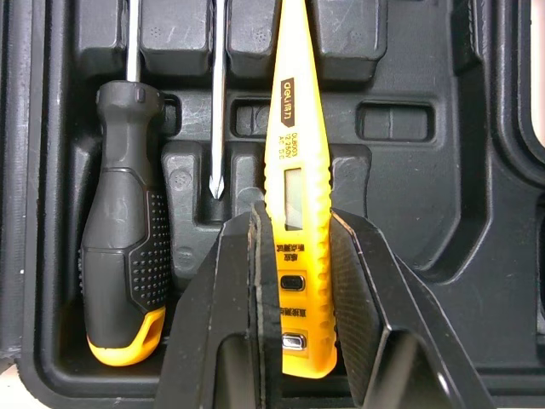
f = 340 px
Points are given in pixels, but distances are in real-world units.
Distance (pixel x=51, y=48, pixel x=353, y=274) - 10.7cm
Distance (pixel x=225, y=128, pixel x=528, y=276) - 11.5cm
Distance (pixel x=324, y=302, pixel x=285, y=135) - 4.7cm
pixel x=285, y=135 depth value - 9.6cm
estimated depth of pixel x=225, y=128 - 11.5cm
deeper object, pixel x=528, y=276 vs pixel x=353, y=274 - pixel x=528, y=276
pixel x=324, y=302 camera depth - 8.7cm
pixel x=408, y=227 distance to camera - 11.8cm
